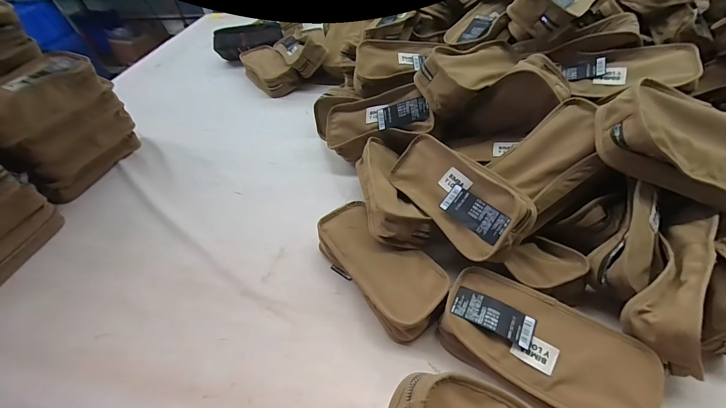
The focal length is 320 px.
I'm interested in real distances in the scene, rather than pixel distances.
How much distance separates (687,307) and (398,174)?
0.322m

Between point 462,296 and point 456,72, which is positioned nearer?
point 462,296

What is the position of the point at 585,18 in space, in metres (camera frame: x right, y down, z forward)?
(0.384, -0.320, 0.544)

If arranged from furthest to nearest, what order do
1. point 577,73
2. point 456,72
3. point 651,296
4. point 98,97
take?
point 98,97 → point 577,73 → point 456,72 → point 651,296

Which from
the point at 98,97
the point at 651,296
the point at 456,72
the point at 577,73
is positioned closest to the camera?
the point at 651,296

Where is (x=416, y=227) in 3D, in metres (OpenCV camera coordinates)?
(0.065, 0.029, 0.388)

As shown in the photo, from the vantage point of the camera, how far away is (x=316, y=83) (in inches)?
30.51

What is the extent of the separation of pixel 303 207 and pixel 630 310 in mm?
428

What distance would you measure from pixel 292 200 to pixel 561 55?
0.496 m

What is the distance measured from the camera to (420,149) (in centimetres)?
44.1

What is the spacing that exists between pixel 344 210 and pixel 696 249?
0.383m

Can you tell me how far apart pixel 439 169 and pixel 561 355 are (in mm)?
239

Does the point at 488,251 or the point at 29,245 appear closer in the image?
the point at 488,251

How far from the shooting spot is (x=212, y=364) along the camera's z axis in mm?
362

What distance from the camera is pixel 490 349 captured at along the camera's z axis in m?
0.320

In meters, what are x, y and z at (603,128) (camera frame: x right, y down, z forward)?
(0.263, -0.083, 0.345)

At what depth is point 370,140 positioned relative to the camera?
1.635ft

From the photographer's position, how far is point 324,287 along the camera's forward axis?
42.4 centimetres

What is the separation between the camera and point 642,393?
0.271 meters

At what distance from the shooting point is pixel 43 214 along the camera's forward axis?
511 mm

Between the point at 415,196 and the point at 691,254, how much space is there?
0.284 meters

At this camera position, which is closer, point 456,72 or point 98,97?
point 456,72

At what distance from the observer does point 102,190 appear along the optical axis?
22.69 inches
